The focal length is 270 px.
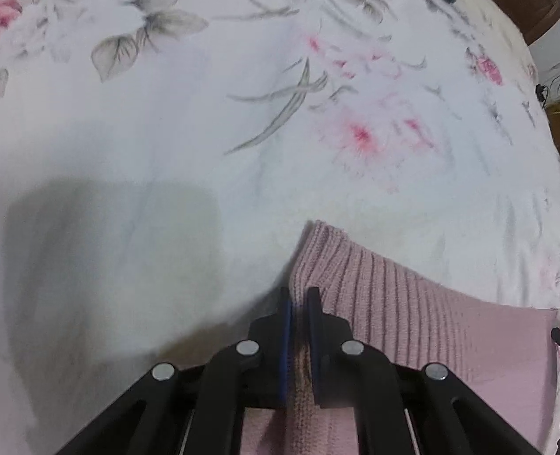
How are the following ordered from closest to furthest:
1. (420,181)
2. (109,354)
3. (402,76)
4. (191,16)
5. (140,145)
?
(109,354) < (140,145) < (191,16) < (420,181) < (402,76)

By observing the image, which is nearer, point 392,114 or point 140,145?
point 140,145

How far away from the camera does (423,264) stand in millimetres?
153

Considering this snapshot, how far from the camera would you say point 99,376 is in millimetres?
72

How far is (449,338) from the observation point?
14.7cm

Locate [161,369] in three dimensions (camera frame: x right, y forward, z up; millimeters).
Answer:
(-34, 64, -39)

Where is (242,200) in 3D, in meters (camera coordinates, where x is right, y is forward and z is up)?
(-0.016, 0.113, 0.011)

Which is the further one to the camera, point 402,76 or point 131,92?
point 402,76

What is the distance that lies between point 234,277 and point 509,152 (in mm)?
422

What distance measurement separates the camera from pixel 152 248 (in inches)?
3.66

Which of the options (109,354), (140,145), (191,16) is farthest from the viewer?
(191,16)

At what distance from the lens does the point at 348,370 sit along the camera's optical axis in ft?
0.226

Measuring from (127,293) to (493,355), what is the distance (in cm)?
28.2

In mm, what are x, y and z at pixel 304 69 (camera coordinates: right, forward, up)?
(14, 148, 99)

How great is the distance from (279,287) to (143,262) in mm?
55

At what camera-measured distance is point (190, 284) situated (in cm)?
9.6

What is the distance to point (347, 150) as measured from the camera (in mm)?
146

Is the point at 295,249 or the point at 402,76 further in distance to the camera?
the point at 402,76

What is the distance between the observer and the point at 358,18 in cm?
20.0

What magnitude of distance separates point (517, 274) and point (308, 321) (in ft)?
0.929

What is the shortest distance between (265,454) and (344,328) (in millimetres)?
67

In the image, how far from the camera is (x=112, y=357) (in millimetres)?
75

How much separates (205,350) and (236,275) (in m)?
0.032
